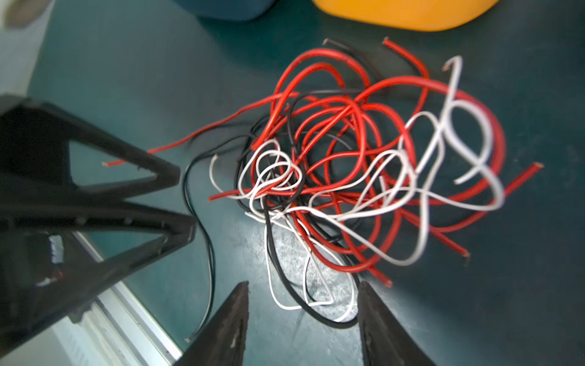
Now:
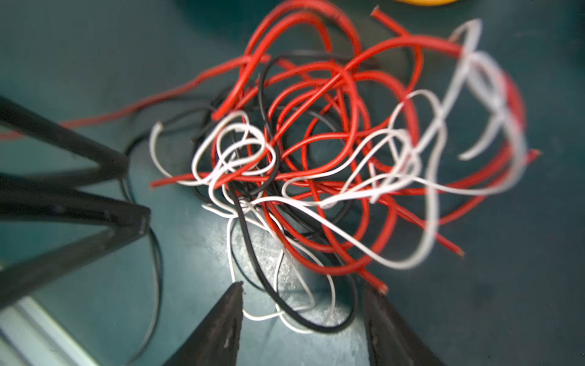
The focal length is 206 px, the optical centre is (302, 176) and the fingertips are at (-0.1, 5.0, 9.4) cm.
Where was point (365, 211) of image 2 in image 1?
[377, 218]
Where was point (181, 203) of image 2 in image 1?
[229, 211]
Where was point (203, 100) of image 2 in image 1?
[245, 126]
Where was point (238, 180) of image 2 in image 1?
[272, 194]
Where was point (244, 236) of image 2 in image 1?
[270, 240]
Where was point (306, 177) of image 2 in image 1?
[327, 191]
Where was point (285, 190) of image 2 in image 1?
[312, 200]
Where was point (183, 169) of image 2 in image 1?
[231, 186]
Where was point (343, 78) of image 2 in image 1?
[353, 109]
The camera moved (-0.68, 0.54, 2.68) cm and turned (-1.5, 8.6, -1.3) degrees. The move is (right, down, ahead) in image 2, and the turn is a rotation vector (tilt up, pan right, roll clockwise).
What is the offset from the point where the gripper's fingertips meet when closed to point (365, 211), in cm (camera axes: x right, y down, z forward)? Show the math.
In image 1: (377, 218)
Lens distortion: small
With the camera's turn undone = (377, 218) rotated by (1.5, -8.6, 1.3) degrees = (342, 212)
Shift in x = 342 − 365 = -23 px
Pixels from centre = 342 − 302 = 40 px
Depth = (focal length × move right − pixels from centre × move ahead) / shift = (206 × (-0.68) − 40 × 2.68) / (-23) = (-140.08 − 107.2) / (-23) = -247.28 / (-23) = 10.8 cm
Right of the camera = (x − centre x) × depth / focal length = (365 − 302) × 10.8 / 206 = 3.3 cm
Down from the camera = (y − centre y) × depth / focal length = (211 − 176) × 10.8 / 206 = 1.8 cm
Offset = (right, down, depth) − fingertips = (3.3, 1.8, 10.8) − (-0.1, 5.0, 9.4) = (3.4, -3.2, 1.4) cm
Between the fingers? no
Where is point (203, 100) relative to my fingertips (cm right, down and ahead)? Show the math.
In image 1: (245, 126)
Lens distortion: small
With the camera's turn undone = (245, 126) rotated by (1.5, -8.6, 1.3) degrees = (211, 116)
Shift in y = 116 − 100 = 16 px
Pixels from centre = 116 − 176 = -60 px
Depth = (focal length × move down − pixels from centre × move ahead) / shift = (206 × 0.54 − (-60) × 2.68) / 16 = (111.24 − (-160.8)) / 16 = 272.04 / 16 = 17.0 cm
Right of the camera ≈ -8.2 cm
Down from the camera ≈ -5.9 cm
Offset = (right, down, depth) − fingertips = (-8.2, -5.9, 17.0) − (-0.1, 5.0, 9.4) = (-8.1, -10.9, 7.6) cm
Between the fingers? no
